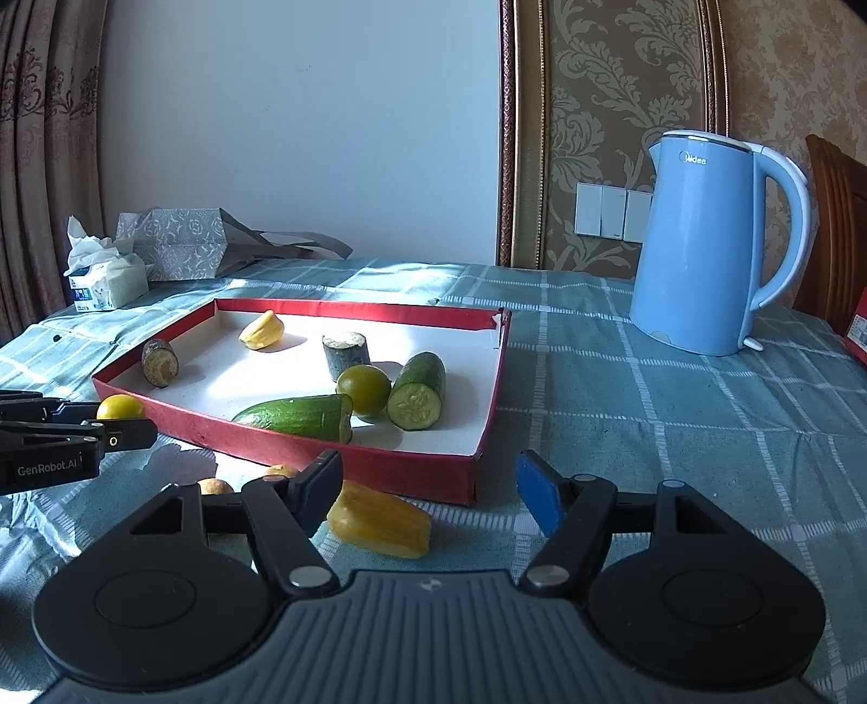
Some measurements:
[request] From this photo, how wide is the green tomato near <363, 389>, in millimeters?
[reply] Approximately 36 mm.
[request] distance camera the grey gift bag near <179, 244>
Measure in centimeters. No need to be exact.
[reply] It's roughly 58 cm from the lens.
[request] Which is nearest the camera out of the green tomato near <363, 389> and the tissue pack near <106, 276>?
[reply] That would be the green tomato.
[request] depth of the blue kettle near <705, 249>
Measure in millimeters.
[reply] 331 mm.
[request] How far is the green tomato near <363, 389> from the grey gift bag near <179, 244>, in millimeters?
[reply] Around 549 mm.
